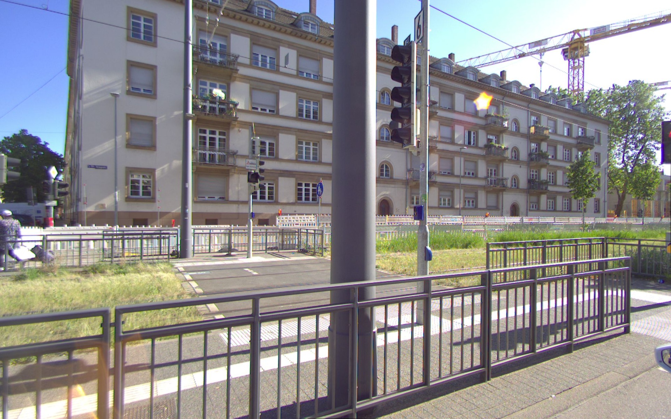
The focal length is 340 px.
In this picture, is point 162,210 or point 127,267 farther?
point 162,210

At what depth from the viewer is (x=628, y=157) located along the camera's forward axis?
5192 centimetres

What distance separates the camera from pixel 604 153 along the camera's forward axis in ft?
182

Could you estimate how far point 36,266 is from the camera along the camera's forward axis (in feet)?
27.8

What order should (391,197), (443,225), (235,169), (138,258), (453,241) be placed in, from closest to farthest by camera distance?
1. (138,258)
2. (453,241)
3. (443,225)
4. (235,169)
5. (391,197)

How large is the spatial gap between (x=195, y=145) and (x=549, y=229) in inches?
915

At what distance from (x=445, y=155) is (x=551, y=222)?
1283 cm

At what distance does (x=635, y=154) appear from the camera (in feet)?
173

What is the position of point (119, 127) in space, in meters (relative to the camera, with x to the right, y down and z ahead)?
(-13.26, -4.94, 20.86)

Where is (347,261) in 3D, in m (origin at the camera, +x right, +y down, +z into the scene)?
(0.32, 1.50, 11.01)

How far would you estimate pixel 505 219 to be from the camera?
25283 millimetres

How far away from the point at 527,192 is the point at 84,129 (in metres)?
43.5

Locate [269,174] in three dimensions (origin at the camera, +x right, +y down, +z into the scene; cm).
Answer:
(-510, -271, 2552)

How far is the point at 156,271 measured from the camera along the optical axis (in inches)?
334

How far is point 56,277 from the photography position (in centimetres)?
774

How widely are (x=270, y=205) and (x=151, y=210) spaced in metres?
7.78

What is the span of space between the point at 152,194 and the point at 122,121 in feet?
14.8

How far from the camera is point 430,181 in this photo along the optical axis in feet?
108

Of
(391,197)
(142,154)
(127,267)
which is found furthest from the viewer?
(391,197)

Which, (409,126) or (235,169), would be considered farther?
(235,169)

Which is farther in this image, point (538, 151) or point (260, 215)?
point (538, 151)

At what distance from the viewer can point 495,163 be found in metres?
38.8

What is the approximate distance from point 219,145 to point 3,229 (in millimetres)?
15833
